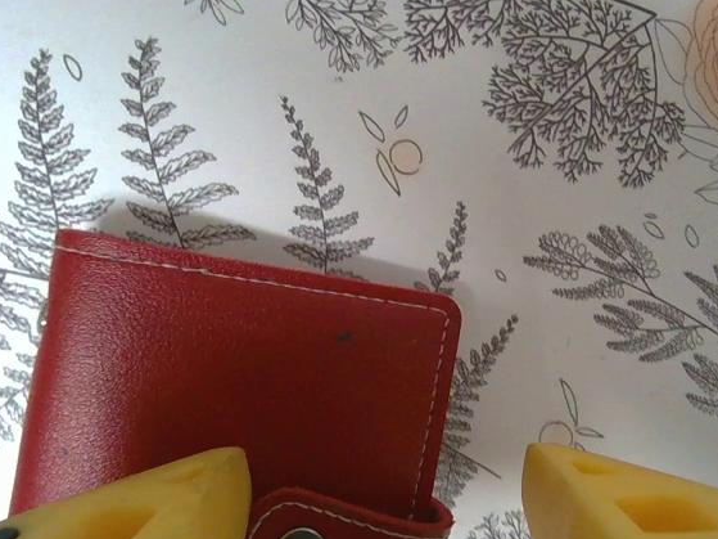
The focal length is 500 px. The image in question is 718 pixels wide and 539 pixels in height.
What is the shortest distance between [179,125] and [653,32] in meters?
0.108

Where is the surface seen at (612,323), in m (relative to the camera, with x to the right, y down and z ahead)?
(0.060, 0.013, 0.115)

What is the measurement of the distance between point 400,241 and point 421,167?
17 mm

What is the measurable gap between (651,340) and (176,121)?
11.7 cm

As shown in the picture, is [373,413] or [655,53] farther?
[655,53]

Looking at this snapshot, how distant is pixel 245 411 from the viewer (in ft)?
0.298

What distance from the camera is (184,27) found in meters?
0.102

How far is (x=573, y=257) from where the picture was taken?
0.113 metres

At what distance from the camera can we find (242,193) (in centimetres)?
10.5

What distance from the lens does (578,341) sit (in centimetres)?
11.4

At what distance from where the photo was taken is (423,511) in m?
0.095

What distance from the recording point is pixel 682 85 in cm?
11.4

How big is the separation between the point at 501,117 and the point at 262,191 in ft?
0.179

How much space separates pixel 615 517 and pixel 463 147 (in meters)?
0.076

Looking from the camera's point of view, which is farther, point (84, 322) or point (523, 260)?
point (523, 260)

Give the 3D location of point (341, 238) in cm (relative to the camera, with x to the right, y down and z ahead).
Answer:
(-0.4, -0.7, 10.7)

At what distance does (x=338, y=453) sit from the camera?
93 mm

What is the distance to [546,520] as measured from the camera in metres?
0.081

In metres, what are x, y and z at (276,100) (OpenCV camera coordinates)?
(-0.017, -0.035, 0.105)

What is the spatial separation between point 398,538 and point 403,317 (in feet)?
0.128
